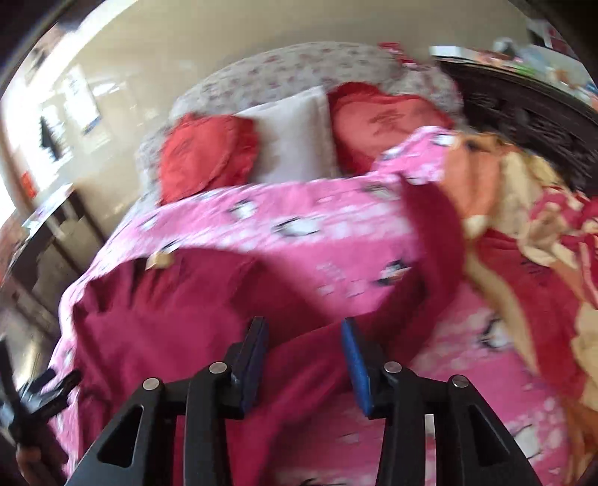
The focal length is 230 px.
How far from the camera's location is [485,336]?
0.512 feet

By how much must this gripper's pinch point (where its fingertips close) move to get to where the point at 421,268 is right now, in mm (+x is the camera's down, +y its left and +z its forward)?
(-34, -105, 56)

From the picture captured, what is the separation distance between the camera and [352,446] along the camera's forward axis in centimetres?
12.8

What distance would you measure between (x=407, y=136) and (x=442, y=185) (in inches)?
14.49

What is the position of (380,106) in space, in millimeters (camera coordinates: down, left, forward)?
(-498, -249, 568)

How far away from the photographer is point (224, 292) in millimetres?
204

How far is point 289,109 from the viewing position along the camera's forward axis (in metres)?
0.579

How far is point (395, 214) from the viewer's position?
8.61 inches

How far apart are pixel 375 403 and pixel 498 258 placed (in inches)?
10.28

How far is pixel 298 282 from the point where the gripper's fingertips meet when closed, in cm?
8.3

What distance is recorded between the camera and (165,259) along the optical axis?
26.3 cm

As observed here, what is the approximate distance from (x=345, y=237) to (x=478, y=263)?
152 mm

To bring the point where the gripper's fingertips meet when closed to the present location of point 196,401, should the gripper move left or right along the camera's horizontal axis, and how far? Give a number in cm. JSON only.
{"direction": "left", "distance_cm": 3.3}

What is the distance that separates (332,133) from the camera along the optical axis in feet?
2.091

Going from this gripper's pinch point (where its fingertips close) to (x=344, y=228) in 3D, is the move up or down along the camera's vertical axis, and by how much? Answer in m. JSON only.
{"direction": "up", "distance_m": 0.073}

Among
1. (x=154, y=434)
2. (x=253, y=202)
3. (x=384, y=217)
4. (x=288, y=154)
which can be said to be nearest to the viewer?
(x=154, y=434)

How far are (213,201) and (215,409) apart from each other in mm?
352

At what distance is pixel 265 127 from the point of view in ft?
1.876

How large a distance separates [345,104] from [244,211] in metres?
0.578

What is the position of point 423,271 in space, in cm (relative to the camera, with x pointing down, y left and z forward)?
(0.6, -10.8, 18.3)

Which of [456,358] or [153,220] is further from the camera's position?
[153,220]

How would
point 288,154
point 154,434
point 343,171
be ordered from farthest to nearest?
point 343,171, point 288,154, point 154,434

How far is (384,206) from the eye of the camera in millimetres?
233

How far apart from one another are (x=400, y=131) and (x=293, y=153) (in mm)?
316

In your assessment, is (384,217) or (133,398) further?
(384,217)

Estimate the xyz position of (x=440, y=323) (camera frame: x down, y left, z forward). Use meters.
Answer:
(0.052, -0.124, 0.173)

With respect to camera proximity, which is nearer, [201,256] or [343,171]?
[201,256]
